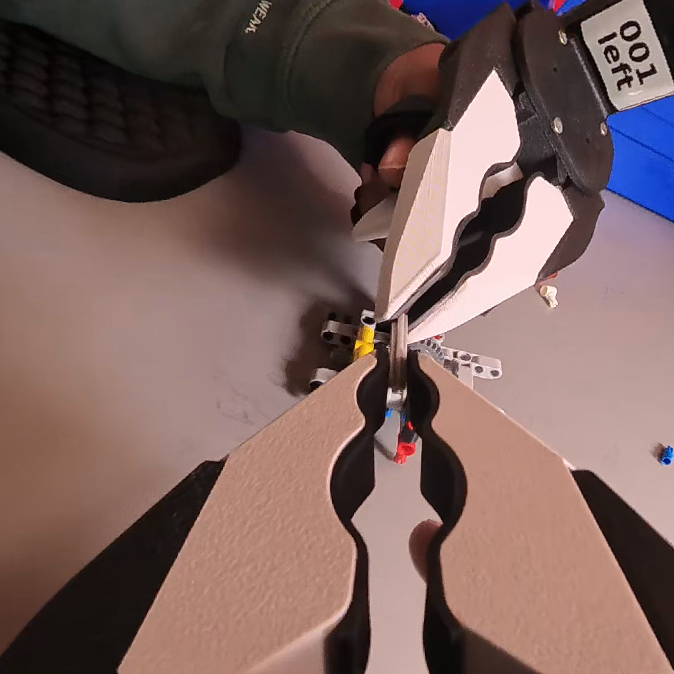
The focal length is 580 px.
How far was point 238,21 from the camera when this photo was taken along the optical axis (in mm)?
323

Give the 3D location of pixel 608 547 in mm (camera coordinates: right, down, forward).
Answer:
(38, 30, 73)

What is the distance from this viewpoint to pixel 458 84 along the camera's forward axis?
0.632 ft

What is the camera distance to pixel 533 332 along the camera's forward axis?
1.132 feet

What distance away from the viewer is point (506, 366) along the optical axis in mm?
311

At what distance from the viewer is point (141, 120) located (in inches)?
12.57

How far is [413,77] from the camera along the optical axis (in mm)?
268

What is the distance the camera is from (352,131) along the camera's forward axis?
31.5 centimetres

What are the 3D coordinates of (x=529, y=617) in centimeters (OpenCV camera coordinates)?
(2.4, 3.5, 6.4)

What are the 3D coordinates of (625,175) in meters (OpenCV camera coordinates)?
(0.288, -0.152, 0.553)

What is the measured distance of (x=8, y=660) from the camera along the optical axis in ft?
0.22

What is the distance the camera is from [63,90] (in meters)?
0.32

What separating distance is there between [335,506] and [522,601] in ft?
0.10
